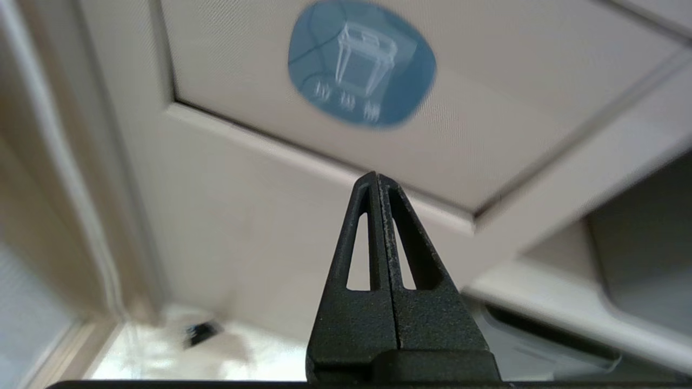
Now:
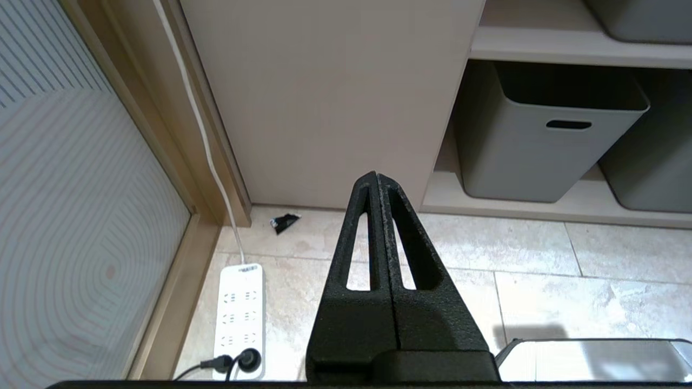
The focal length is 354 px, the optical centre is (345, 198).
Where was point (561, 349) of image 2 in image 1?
out of view
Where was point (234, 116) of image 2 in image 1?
[166, 245]
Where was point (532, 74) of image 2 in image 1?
hidden
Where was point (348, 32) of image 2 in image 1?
[329, 237]
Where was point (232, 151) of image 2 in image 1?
[156, 265]
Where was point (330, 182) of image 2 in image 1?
[265, 316]
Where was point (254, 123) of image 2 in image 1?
[189, 257]
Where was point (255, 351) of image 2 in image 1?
out of view
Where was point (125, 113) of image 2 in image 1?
out of view
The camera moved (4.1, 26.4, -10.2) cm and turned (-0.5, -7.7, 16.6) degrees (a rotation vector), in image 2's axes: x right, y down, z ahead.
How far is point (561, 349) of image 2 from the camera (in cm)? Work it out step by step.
In image 1: out of view, so can't triangulate
Depth ≈ 44.7 cm
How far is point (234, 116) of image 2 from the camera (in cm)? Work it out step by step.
In image 1: (166, 245)
Lens distortion: small
Corrected for the turn = (166, 245) rotated by (0.5, 7.7, -16.6) degrees = (241, 279)
Parallax in y = 279 − 116 = 163 px
Pixels from centre = 279 − 198 = 81 px
Depth = (focal length × move down − pixels from centre × move ahead) ÷ parallax = (354 × 26.4 − 81 × (-10.2)) ÷ 163 = (9345.6 − (-826.2)) ÷ 163 = 10171.8 ÷ 163 = 62.4 cm
